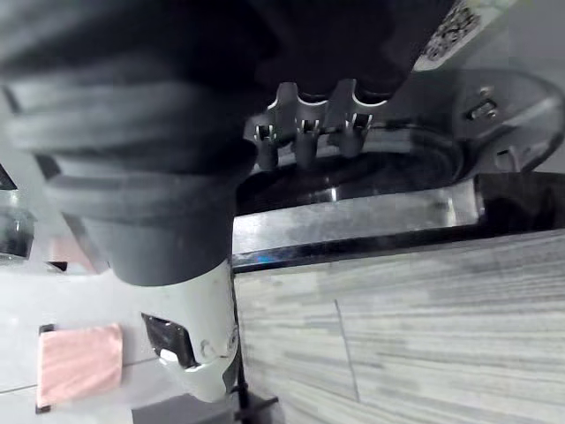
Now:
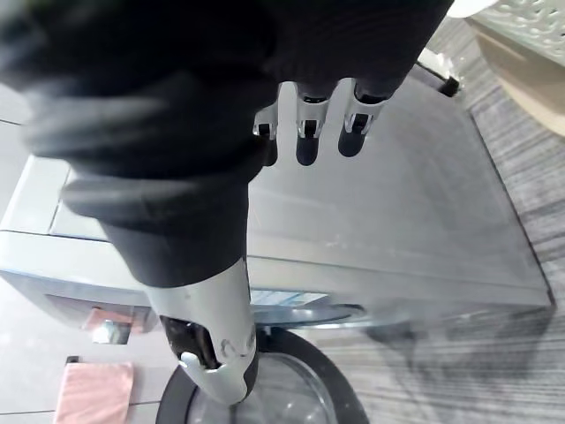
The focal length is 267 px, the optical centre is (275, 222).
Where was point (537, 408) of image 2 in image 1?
out of view
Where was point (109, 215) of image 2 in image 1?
on the gripper
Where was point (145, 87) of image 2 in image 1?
on the gripper
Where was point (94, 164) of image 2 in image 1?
on the gripper
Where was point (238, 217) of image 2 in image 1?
on the gripper
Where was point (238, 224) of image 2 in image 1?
on the gripper
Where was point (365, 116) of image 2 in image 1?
on the gripper
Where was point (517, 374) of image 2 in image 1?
out of view
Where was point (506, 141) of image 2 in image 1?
out of view
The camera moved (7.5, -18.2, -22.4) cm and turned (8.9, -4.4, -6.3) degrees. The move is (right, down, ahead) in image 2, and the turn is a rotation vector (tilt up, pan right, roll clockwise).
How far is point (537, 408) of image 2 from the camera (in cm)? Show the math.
In image 1: out of view, so can't triangulate
Depth by eye ≈ 48.6 cm
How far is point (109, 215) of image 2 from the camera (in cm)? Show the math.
In image 1: it moves with the camera, so can't triangulate
Depth by eye ≈ 6.6 cm
